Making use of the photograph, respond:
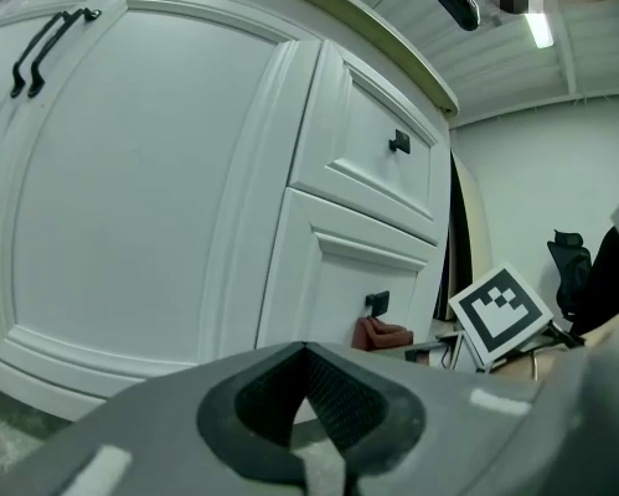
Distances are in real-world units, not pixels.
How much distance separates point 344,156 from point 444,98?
35.8cm

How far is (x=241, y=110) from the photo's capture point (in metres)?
0.142

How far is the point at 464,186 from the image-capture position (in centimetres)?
151.4

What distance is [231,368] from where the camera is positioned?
0.072 m

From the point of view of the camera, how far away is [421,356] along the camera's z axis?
154mm

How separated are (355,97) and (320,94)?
0.202 feet

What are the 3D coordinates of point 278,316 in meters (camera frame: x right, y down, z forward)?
(-0.028, 0.063, 0.164)

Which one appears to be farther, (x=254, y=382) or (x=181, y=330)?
(x=181, y=330)

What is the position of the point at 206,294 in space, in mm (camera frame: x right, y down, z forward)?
(-84, 38, 138)

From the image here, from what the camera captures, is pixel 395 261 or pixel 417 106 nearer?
pixel 395 261

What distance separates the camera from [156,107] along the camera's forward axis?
0.106 meters

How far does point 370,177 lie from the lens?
0.212m

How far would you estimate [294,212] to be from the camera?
0.540ft

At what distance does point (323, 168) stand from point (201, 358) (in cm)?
21.3

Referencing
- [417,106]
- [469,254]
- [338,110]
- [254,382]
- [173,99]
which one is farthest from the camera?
[469,254]

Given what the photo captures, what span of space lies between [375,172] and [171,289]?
25.1cm

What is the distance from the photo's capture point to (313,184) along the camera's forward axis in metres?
0.173

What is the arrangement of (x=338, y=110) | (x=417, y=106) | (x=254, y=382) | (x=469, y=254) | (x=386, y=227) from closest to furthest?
(x=254, y=382) < (x=338, y=110) < (x=386, y=227) < (x=417, y=106) < (x=469, y=254)

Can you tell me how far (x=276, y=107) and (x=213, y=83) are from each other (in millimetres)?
64

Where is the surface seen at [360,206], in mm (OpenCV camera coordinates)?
(57, -46, 203)

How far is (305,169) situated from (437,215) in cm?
26.9

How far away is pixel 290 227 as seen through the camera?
0.537ft

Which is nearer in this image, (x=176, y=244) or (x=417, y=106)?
(x=176, y=244)
